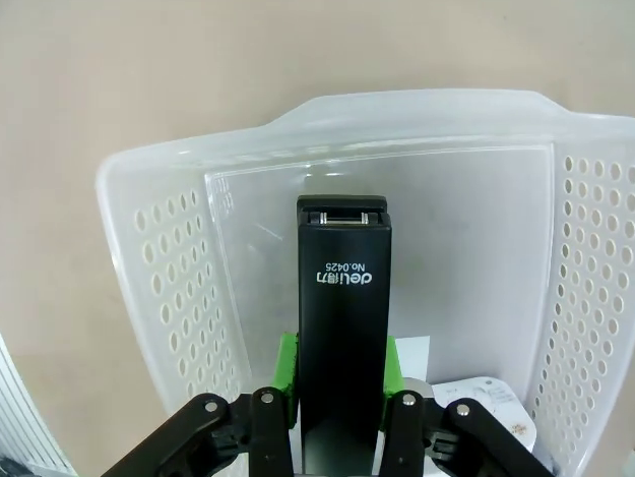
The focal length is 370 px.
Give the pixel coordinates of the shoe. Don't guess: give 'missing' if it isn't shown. missing
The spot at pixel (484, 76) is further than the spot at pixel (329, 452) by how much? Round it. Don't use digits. Four centimetres
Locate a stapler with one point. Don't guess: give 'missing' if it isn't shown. (344, 300)
